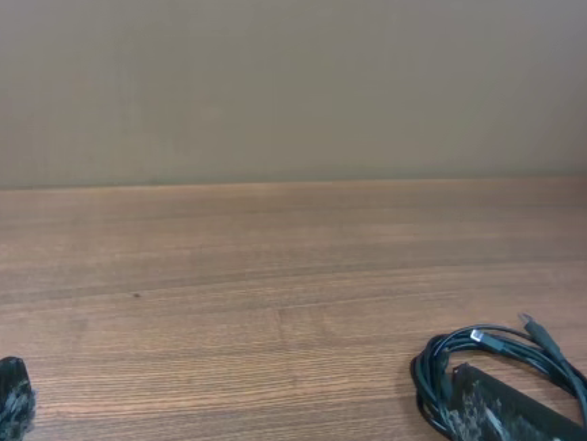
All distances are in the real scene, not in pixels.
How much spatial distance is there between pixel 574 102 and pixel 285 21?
45.5 centimetres

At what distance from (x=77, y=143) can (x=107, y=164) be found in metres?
0.047

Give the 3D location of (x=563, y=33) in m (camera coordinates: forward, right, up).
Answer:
(0.642, 0.365, 0.254)

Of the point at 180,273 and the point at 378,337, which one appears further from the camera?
the point at 180,273

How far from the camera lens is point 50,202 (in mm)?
532

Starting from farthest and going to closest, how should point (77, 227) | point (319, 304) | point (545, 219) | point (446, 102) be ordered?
1. point (446, 102)
2. point (545, 219)
3. point (77, 227)
4. point (319, 304)

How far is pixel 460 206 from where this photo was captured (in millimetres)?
608

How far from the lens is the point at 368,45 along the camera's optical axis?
59.0 centimetres

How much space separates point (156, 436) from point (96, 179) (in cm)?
42.1

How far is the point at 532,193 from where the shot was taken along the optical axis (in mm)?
667

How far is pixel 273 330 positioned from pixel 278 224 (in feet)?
0.610

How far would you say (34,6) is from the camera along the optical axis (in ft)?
1.573

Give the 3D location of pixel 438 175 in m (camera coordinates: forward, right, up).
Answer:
(0.708, 0.221, 0.069)

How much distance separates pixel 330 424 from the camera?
0.951ft

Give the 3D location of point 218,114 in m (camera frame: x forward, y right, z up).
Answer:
(0.588, -0.101, 0.142)

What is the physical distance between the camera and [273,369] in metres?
0.326

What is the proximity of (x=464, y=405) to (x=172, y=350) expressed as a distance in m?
0.276

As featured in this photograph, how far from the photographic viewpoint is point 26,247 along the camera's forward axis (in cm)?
44.1

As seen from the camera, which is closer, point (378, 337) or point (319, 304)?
point (378, 337)

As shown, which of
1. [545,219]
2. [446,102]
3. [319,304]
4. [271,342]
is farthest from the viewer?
[446,102]

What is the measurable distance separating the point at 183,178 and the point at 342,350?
36.9 cm

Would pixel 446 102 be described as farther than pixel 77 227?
Yes

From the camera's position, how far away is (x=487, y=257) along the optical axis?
0.498m
